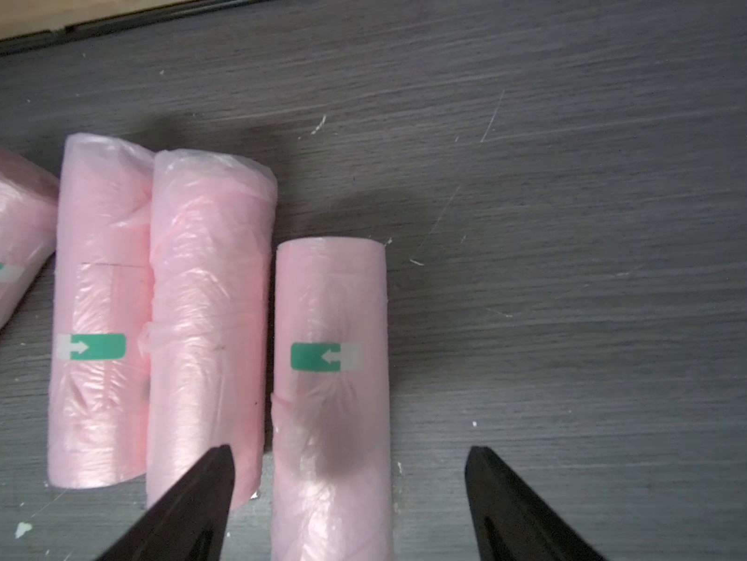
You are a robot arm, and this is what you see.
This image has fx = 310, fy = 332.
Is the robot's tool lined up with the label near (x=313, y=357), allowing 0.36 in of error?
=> No
